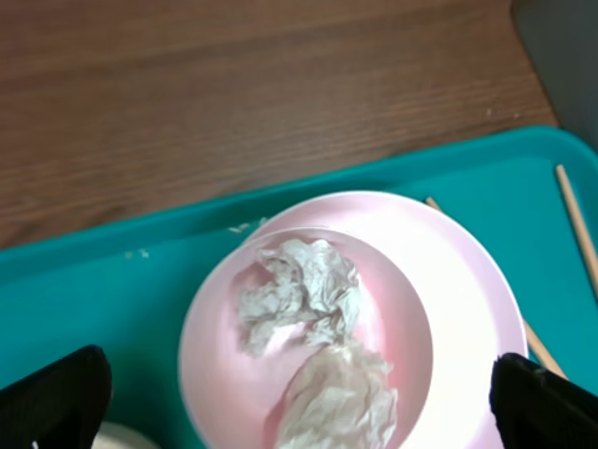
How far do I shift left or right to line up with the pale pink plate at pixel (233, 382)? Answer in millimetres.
left: 36 mm

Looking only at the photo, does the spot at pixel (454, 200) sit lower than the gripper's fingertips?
no

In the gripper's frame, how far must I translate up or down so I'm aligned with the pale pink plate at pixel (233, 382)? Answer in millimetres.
down: 98 mm

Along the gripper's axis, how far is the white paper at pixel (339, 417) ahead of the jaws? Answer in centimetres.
6.3 cm

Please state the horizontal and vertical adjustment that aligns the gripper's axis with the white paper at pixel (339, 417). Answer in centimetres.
right: 1.8 cm; down: 9.6 cm

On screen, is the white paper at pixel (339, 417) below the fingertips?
yes

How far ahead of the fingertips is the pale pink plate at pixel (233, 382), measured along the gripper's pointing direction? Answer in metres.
0.086 m

